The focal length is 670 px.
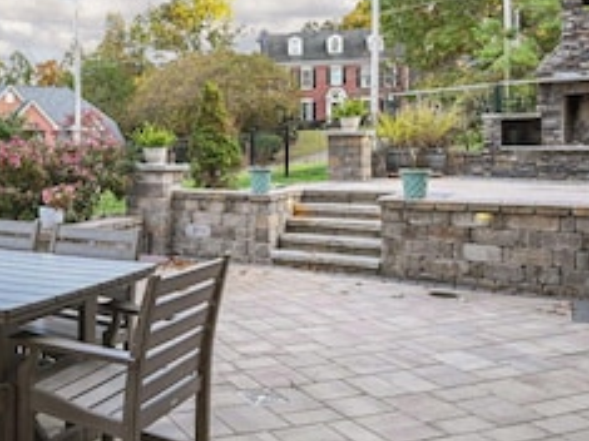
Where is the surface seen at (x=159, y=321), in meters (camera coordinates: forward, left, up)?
(2.14, 0.44, -0.32)

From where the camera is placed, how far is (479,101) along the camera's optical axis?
44.5 ft

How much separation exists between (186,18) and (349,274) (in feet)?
73.8

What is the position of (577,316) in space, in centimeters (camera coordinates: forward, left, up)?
(561, -185, -64)

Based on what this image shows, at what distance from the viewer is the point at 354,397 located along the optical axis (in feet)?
11.9

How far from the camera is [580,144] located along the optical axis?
12477mm

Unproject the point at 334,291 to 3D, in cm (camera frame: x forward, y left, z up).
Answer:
(598, -24, -57)

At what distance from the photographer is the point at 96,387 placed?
7.31ft

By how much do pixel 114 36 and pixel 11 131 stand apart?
2499 cm

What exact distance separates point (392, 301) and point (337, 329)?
101cm

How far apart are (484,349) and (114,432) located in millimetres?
3090

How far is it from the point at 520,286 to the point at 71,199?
390cm

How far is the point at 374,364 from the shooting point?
4191 mm

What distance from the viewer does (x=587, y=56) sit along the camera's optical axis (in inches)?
476

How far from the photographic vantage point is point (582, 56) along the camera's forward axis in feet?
39.8

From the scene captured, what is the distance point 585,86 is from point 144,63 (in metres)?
22.0

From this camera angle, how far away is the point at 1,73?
32707mm

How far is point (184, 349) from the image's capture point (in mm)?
2303
